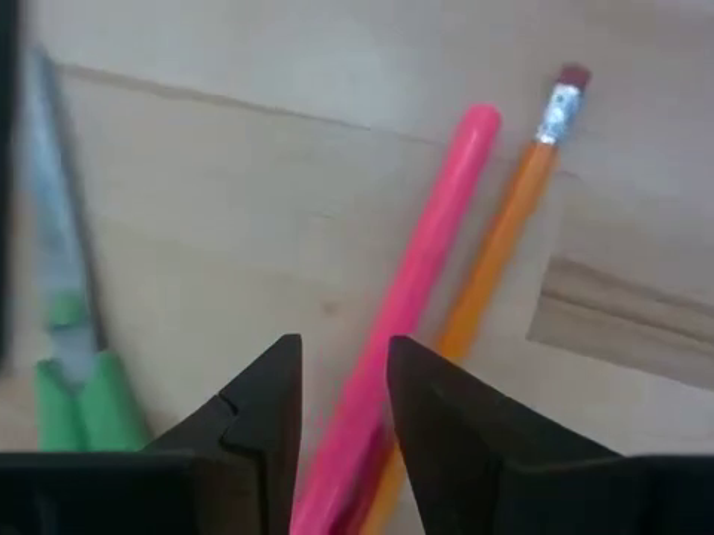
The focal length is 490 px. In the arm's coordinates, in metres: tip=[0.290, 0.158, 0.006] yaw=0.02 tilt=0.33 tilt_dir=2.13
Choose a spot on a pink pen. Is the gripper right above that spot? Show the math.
Pink pen: pixel (356, 430)
Spot straight below the gripper: (353, 329)
Gap right in the image ~ 0.001 m
Gap up in the image ~ -0.026 m
Image right, in the arm's axes = (cos(yaw), sin(yaw)) = (cos(0.02), sin(0.02)) = (1.000, 0.020)
Image up, in the arm's axes = (-sin(yaw), cos(yaw)) = (-0.020, 1.000)
Move = gap right * image right + gap up * image up = 0.001 * (1.000, 0.020) + (-0.026) * (-0.020, 1.000) = (0.002, -0.026) m
New position = tip + move = (0.290, 0.158) + (0.002, -0.026) = (0.292, 0.132) m
Length of the move = sqrt(0.002**2 + (-0.026)**2) = 0.026 m
Lined up (within 0.02 m)? 0.026 >= 0.02, so no
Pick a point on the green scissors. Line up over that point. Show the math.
Green scissors: pixel (88, 413)
Spot straight below the gripper: (353, 329)
Gap right in the image ~ -0.078 m
Gap up in the image ~ -0.027 m
Image right, in the arm's axes = (cos(yaw), sin(yaw)) = (cos(0.02), sin(0.02)) = (1.000, 0.020)
Image up, in the arm's axes = (-sin(yaw), cos(yaw)) = (-0.020, 1.000)
Move = gap right * image right + gap up * image up = -0.078 * (1.000, 0.020) + (-0.027) * (-0.020, 1.000) = (-0.077, -0.029) m
New position = tip + move = (0.290, 0.158) + (-0.077, -0.029) = (0.213, 0.129) m
Length of the move = sqrt((-0.077)**2 + (-0.029)**2) = 0.082 m
Lined up already (within 0.02 m)? 0.082 >= 0.02, so no
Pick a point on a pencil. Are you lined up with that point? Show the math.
Pencil: pixel (528, 183)
Spot straight below the gripper: (353, 329)
Gap right in the image ~ 0.045 m
Gap up in the image ~ 0.039 m
Image right, in the arm's axes = (cos(yaw), sin(yaw)) = (cos(0.02), sin(0.02)) = (1.000, 0.020)
Image up, in the arm's axes = (-sin(yaw), cos(yaw)) = (-0.020, 1.000)
Move = gap right * image right + gap up * image up = 0.045 * (1.000, 0.020) + 0.039 * (-0.020, 1.000) = (0.044, 0.040) m
New position = tip + move = (0.290, 0.158) + (0.044, 0.040) = (0.334, 0.198) m
Length of the move = sqrt(0.044**2 + 0.040**2) = 0.059 m
Lined up (within 0.02 m)? 0.059 >= 0.02, so no
